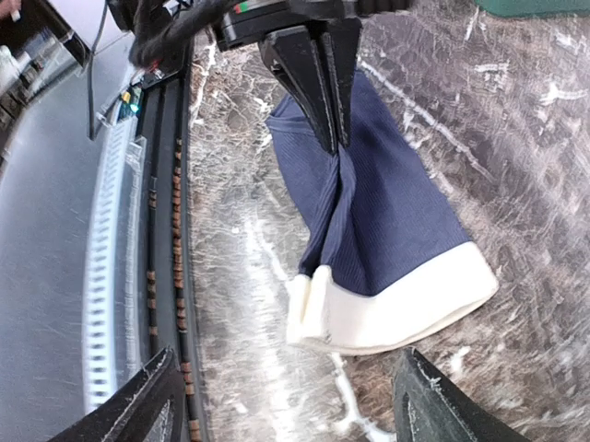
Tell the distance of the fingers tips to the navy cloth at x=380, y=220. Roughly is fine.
14 centimetres in a straight line.

